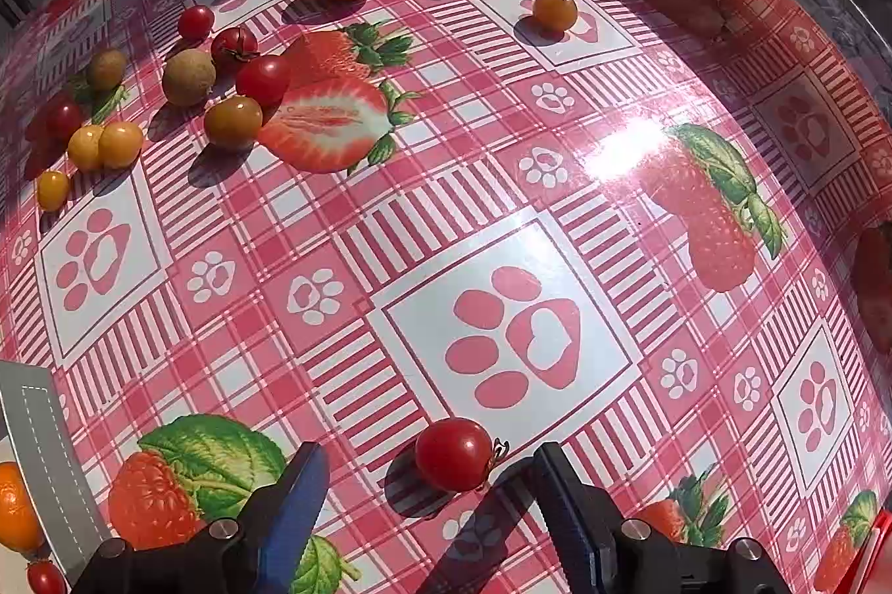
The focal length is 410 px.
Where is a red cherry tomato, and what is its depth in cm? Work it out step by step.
Position in the image: (454, 453)
Edge pixels: (423, 430), (488, 478)
Apparent span = √((488 - 423)² + (478 - 430)²) = 81 px
True span ≈ 2.3 cm
Depth = focal length × true span / apparent span = 410 × 2.3 / 81 = 11.6 cm
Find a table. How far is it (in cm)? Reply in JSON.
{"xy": [558, 171], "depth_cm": 14.3}
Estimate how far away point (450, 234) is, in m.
0.136
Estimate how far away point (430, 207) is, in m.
0.137
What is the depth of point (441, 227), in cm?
13.6
